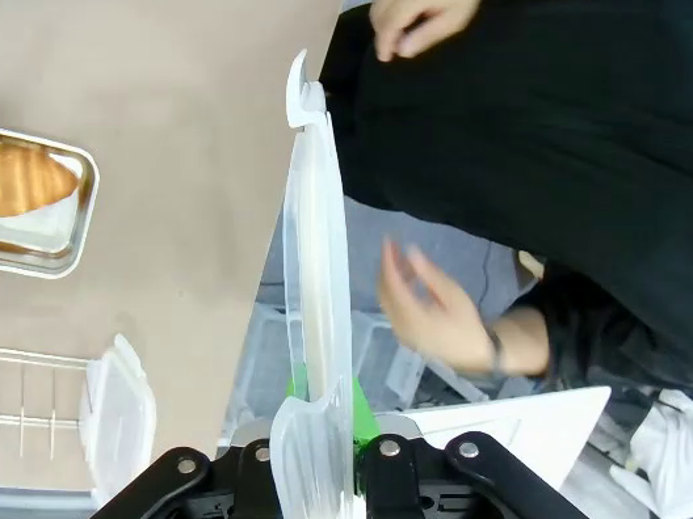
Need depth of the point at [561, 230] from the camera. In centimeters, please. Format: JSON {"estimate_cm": 44.7}
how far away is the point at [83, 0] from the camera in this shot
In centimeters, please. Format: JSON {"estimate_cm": 37.6}
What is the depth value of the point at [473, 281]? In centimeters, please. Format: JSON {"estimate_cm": 211.9}
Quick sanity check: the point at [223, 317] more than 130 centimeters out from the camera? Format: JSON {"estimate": false}
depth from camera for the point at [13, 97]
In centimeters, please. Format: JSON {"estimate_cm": 37.0}
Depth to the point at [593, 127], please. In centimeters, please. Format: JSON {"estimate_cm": 38.9}
